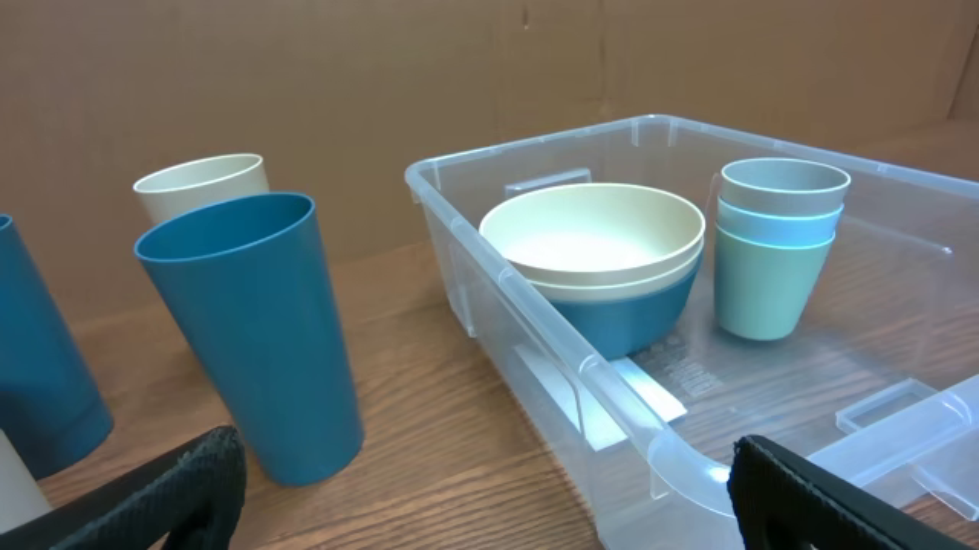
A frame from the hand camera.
from the fingertips, is the dark blue tall cup located at (233, 260) under 10 centimeters away -> nope
how far ahead of the gripper tips is the container located at (858, 390) along its axis -> Roughly 19.1 centimeters ahead of the tips.
Hey, is the blue bowl located at (620, 326) within 10 centimeters of your fingertips right now? -> nope
Determine whether the container located at (858, 390) is positioned to the right of the gripper in the frame. -> yep
